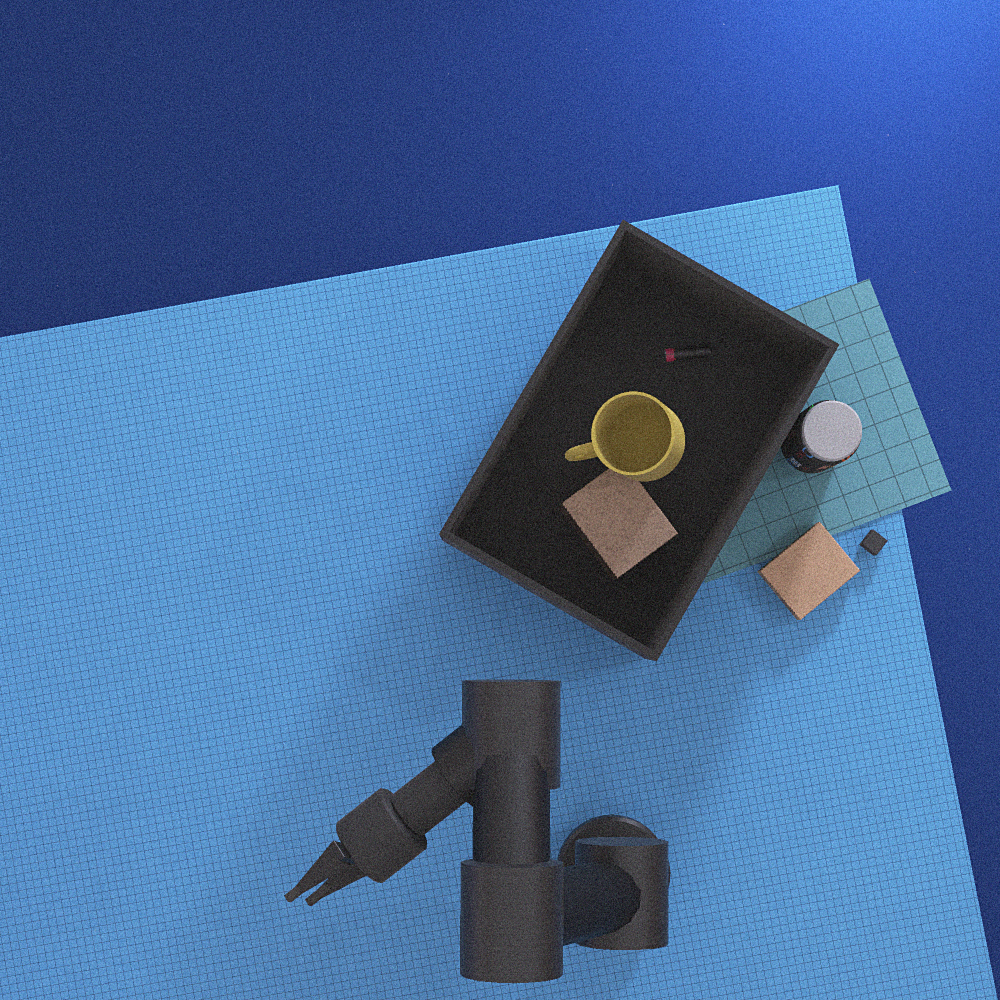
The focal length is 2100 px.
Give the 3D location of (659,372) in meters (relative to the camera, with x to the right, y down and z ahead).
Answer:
(0.178, -0.142, 2.343)

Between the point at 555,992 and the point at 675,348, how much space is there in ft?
2.374

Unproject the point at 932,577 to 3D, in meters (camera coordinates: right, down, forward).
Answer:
(0.608, 0.109, 2.949)

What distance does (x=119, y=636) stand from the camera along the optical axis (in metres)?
2.330

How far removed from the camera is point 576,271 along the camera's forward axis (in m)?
2.356

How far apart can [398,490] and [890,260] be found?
0.979 m

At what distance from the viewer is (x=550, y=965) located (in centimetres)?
190.1

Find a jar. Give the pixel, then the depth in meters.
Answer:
(822,437), 2.189 meters

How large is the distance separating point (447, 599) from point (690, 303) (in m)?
0.428

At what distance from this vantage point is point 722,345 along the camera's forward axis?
234.5cm

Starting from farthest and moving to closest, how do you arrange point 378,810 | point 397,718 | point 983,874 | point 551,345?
point 983,874
point 397,718
point 551,345
point 378,810

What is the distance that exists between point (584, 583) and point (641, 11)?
1041mm

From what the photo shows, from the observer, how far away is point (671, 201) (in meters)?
2.981

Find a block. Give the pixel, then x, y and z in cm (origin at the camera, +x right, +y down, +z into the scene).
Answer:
[873,542], at (41.3, 4.7, 231.7)

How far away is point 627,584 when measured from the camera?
2.328 meters

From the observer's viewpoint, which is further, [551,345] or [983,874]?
[983,874]

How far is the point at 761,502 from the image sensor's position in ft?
7.668

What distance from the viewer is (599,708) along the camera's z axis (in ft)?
7.631

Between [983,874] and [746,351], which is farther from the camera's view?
[983,874]
